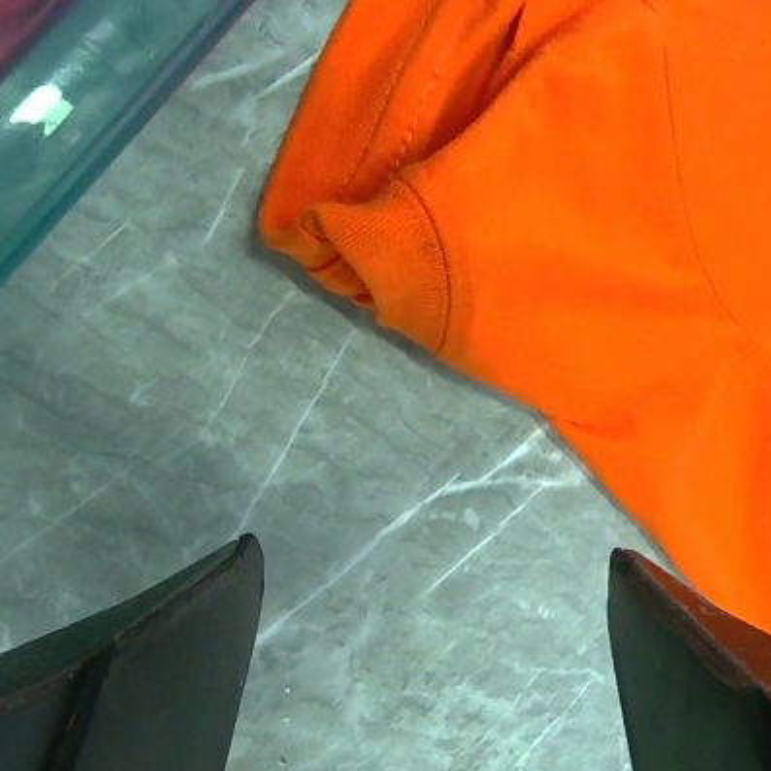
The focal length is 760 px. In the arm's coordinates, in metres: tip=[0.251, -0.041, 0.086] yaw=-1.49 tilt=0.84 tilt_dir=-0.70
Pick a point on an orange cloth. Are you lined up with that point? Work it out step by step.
Orange cloth: pixel (649, 214)
Where the gripper would land if it went straight down: (268, 461)
Gap right in the picture ~ 0.125 m
Gap up in the picture ~ 0.065 m
Picture right, in the arm's axes = (cos(yaw), sin(yaw)) = (cos(-1.49), sin(-1.49)) = (0.081, -0.997)
Picture up, in the arm's axes = (-sin(yaw), cos(yaw)) = (0.997, 0.081)
Move = gap right * picture right + gap up * picture up = 0.125 * (0.081, -0.997) + 0.065 * (0.997, 0.081) = (0.075, -0.119) m
Target = tip + move = (0.251, -0.041) + (0.075, -0.119) = (0.326, -0.160) m
Distance to move = sqrt(0.075**2 + (-0.119)**2) = 0.141 m
Lined up (within 0.02 m)? 0.141 >= 0.02, so no
